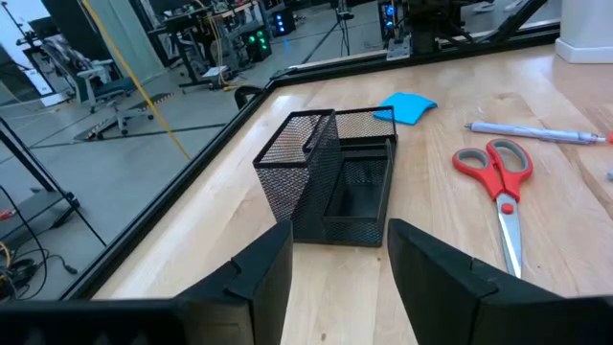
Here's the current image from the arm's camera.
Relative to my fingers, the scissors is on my right.
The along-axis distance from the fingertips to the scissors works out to 18.9 cm.
